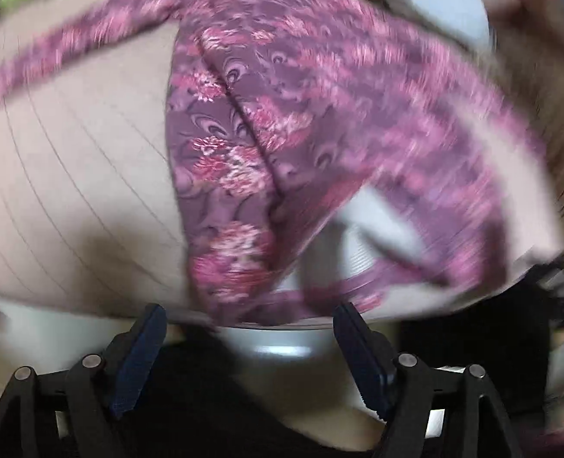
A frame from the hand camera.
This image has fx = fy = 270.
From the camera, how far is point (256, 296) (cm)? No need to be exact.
16

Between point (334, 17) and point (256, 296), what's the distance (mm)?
463

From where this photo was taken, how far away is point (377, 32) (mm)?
350

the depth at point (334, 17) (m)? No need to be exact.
0.35

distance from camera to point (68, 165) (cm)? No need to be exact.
17

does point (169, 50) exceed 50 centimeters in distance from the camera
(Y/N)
N.

